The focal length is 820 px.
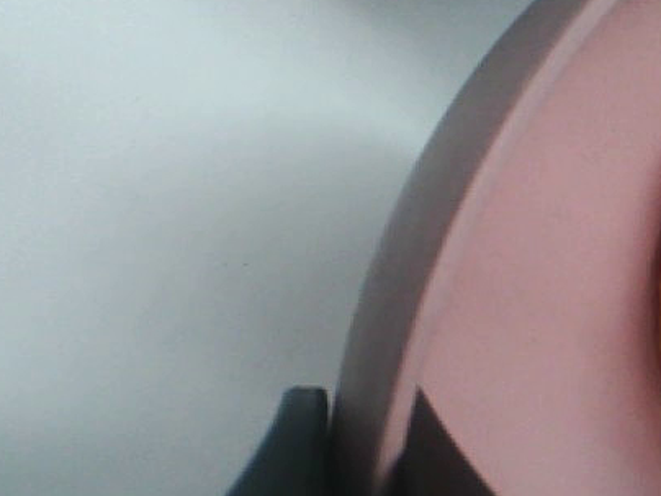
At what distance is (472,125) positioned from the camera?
99 millimetres

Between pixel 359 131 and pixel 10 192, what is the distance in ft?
0.399

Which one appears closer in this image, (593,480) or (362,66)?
(593,480)

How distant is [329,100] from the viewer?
28.6 cm

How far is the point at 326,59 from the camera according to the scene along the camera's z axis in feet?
0.929

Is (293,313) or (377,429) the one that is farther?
(293,313)

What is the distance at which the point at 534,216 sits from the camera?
129 mm

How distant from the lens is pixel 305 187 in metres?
0.284

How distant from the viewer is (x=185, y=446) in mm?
267

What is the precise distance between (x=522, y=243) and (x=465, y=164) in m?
0.039

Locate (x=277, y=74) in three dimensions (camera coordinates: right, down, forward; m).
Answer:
(-0.018, -0.058, 0.273)

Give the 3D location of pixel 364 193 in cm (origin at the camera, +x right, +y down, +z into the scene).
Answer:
(1.2, -2.0, 29.9)

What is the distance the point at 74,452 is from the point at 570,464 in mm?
160

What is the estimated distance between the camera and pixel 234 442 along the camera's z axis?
0.278 metres

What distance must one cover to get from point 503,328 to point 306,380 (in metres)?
0.171

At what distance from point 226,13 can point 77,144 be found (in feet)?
0.210

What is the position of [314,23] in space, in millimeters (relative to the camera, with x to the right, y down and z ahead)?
(-5, -77, 279)

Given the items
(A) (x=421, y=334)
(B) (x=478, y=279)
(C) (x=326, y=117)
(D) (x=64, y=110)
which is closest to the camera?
(A) (x=421, y=334)

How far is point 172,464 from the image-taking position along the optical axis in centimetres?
26.5

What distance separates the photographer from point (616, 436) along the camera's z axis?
0.146m

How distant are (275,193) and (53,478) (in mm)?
111

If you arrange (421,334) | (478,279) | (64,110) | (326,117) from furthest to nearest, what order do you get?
(326,117) > (64,110) > (478,279) > (421,334)
